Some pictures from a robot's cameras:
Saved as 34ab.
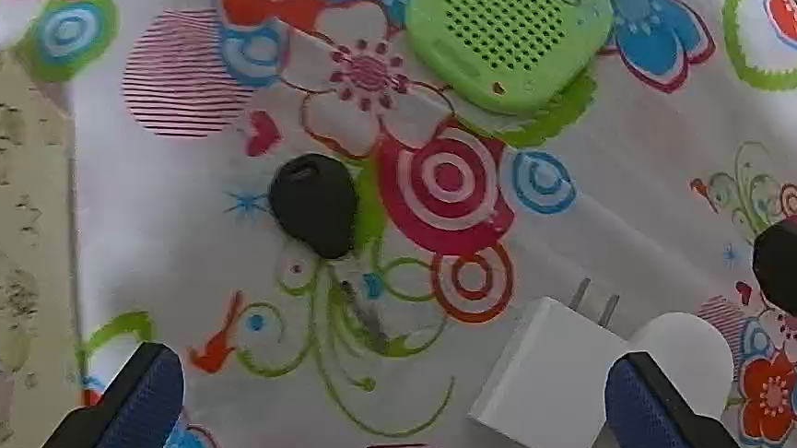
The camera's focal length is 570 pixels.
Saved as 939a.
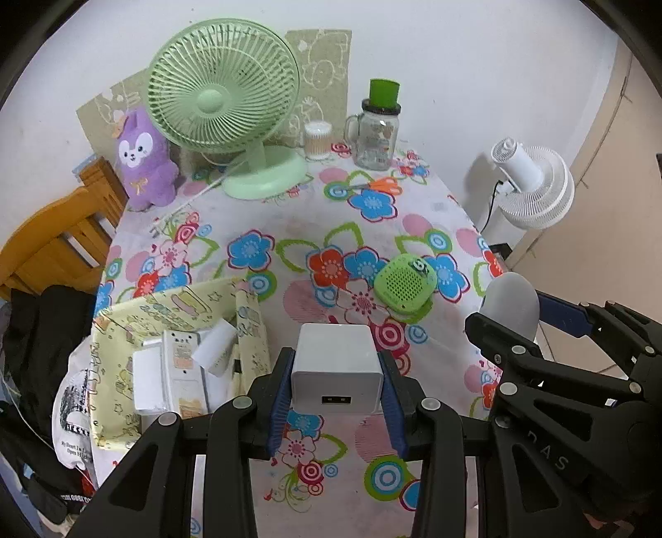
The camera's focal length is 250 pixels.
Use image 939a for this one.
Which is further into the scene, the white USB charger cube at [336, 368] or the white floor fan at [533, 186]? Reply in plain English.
The white floor fan is more distant.

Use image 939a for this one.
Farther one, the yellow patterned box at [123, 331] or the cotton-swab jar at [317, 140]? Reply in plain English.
The cotton-swab jar is the farther one.

